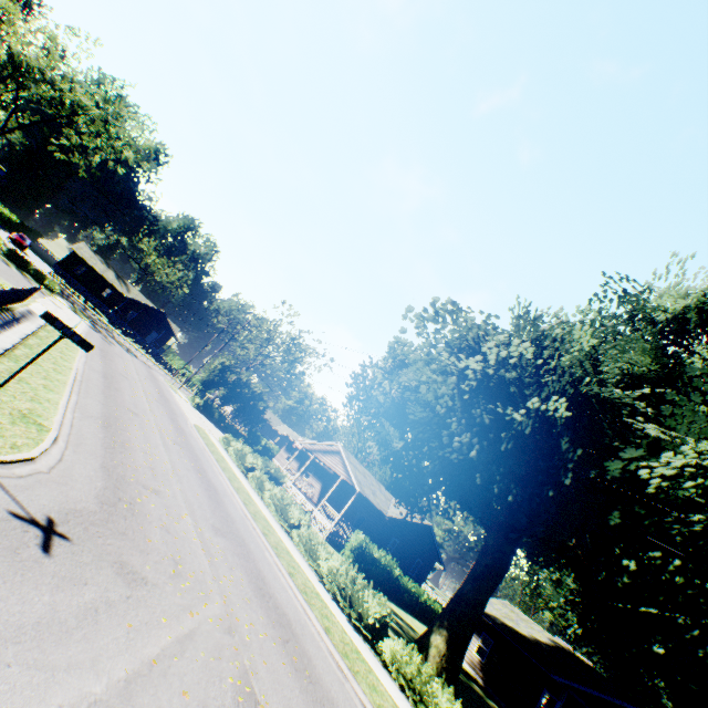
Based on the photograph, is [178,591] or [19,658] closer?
[19,658]

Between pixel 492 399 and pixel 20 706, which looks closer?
pixel 20 706

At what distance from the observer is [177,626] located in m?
6.17

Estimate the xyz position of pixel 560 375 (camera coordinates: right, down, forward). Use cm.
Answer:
(889, 93, 1526)

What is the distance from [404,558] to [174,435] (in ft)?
82.9

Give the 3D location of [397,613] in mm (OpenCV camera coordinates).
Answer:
(2968, 17622, 24047)

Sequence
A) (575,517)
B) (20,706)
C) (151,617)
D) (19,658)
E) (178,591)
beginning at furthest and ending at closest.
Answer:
(575,517), (178,591), (151,617), (19,658), (20,706)

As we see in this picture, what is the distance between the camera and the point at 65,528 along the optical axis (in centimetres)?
618

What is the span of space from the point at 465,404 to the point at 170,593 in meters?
12.1

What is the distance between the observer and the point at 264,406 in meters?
45.2

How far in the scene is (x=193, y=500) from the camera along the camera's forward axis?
491 inches

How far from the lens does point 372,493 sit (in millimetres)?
31016

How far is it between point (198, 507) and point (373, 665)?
7.78 meters

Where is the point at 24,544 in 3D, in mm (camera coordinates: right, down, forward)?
(-4834, 2803, 5199)

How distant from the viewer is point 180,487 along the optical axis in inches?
500

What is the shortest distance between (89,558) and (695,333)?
21.9 meters

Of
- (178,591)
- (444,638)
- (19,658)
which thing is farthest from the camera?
(444,638)

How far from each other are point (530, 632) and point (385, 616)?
21404mm

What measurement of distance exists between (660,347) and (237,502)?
77.9ft

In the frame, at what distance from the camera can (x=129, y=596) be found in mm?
5918

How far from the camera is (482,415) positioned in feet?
46.8

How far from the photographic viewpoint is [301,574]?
14.3 meters

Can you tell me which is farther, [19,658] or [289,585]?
[289,585]
